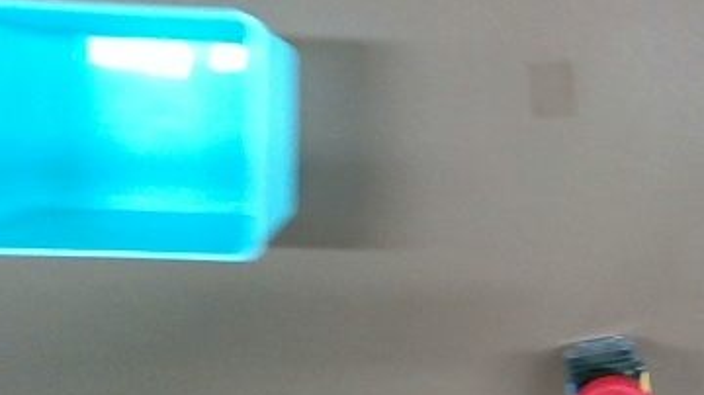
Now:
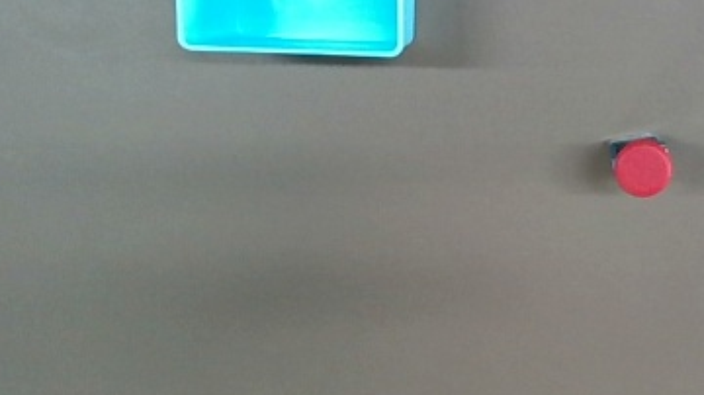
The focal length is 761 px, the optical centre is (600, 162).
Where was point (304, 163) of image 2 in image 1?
[133, 382]
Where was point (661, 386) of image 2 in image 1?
out of view
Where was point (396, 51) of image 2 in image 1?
[252, 250]
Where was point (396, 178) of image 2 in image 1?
out of view
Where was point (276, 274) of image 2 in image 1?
out of view
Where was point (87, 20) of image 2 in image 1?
out of view
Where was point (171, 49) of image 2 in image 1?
out of view
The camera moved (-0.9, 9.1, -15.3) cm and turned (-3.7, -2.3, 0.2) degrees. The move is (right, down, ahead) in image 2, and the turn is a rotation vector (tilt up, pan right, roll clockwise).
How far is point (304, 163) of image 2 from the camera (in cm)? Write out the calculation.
In image 1: (133, 382)
Lens distortion: small
With the camera's turn undone = (133, 382) rotated by (3.7, 2.3, -0.2) degrees = (182, 327)
Shift in y = 327 − 163 = 164 px
Pixels from centre = 327 − 162 = 165 px
Depth = (focal length × move down − pixels from centre × move ahead) / shift = (761 × 9.1 − 165 × (-15.3)) / 164 = (6925.1 − (-2524.5)) / 164 = 9449.6 / 164 = 57.6 cm
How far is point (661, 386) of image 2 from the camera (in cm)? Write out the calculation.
In image 1: out of view, so can't triangulate
Depth by eye ≈ 61.0 cm
